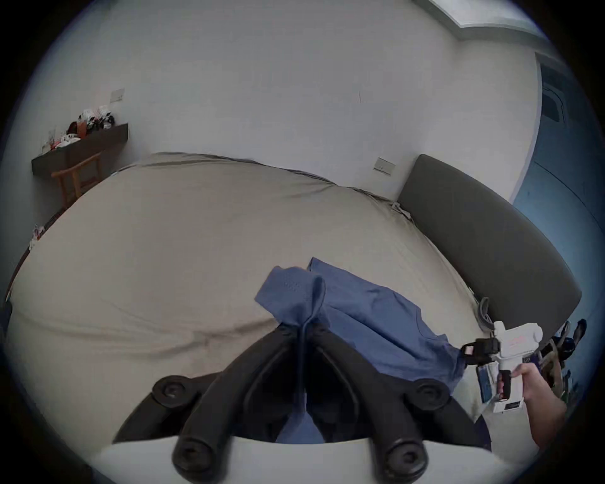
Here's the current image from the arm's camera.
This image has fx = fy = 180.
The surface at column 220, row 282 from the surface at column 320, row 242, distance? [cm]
Roughly 35.3 centimeters in a straight line.

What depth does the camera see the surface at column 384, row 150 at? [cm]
That's 112.9 centimeters.

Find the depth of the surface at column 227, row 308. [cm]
32.4 centimeters from the camera.

